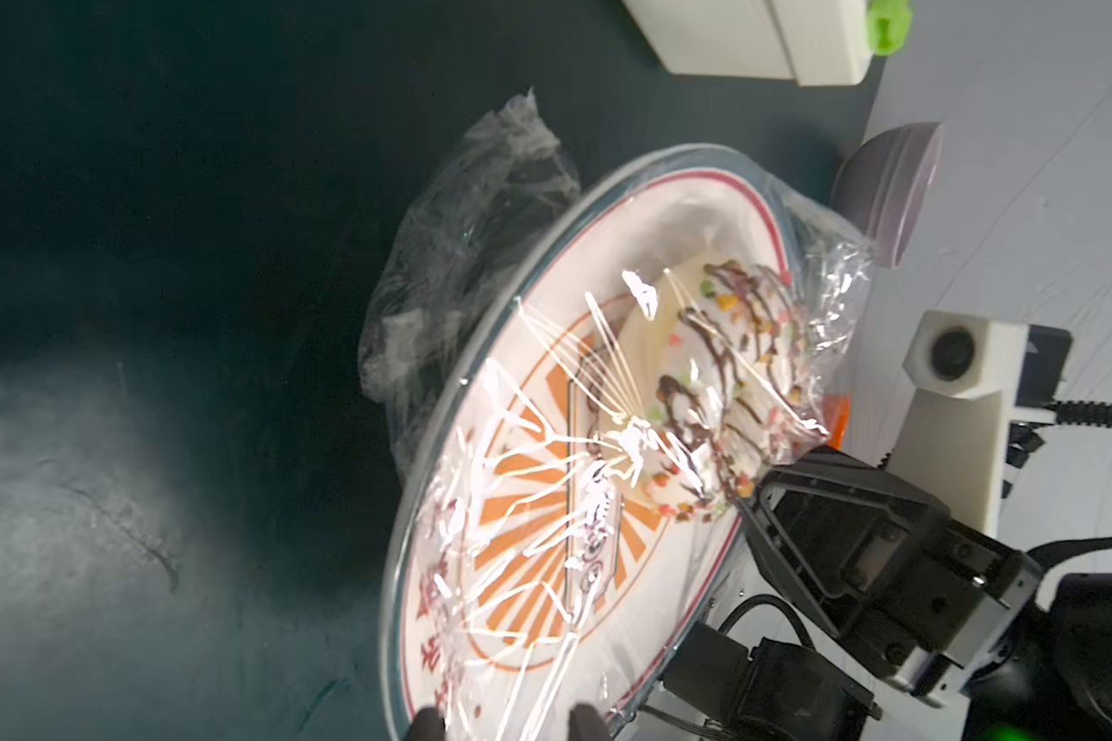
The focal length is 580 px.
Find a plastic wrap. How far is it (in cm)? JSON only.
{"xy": [658, 340], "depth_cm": 14.1}
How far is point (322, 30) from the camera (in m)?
0.129
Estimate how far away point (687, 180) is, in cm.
13.1
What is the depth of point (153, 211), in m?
0.115
